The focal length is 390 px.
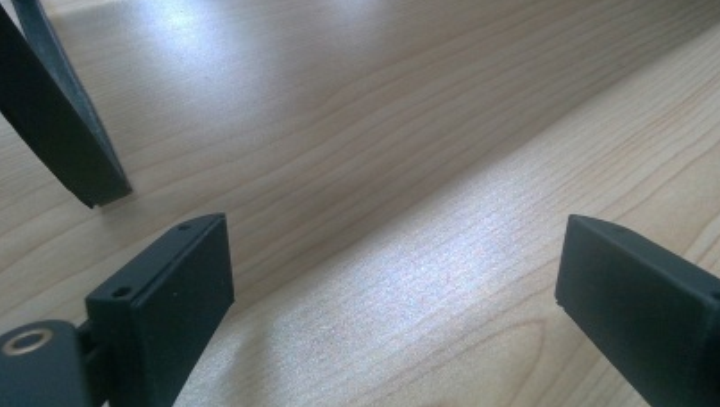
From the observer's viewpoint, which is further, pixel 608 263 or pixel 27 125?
pixel 27 125

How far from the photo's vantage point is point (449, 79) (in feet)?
0.617

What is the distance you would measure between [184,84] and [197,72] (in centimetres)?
1.0

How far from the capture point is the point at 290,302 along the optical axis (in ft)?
0.389

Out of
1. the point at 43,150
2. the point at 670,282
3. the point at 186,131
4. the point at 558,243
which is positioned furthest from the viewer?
the point at 186,131

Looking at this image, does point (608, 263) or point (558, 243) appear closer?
point (608, 263)

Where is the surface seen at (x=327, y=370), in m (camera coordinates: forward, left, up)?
(0.107, 0.009, -0.046)

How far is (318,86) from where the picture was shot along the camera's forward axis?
184mm

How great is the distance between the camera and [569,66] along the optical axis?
0.196 m

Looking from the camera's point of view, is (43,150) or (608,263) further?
(43,150)

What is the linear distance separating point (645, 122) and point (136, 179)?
215 millimetres

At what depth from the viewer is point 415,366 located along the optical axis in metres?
0.108

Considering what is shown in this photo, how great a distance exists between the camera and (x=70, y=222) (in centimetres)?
13.5

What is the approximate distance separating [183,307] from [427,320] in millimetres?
72

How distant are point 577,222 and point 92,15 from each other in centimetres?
26.7

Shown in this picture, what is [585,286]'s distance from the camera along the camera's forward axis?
87mm

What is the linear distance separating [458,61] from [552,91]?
0.048 meters

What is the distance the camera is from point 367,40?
0.208 metres

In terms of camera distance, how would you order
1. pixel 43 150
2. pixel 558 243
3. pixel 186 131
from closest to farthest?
pixel 43 150 → pixel 558 243 → pixel 186 131

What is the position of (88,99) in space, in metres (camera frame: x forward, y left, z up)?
(0.176, 0.124, 0.048)

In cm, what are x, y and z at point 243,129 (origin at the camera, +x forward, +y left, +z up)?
(16.5, 4.9, 3.1)

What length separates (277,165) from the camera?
0.153m

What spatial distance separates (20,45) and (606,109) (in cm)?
21.1
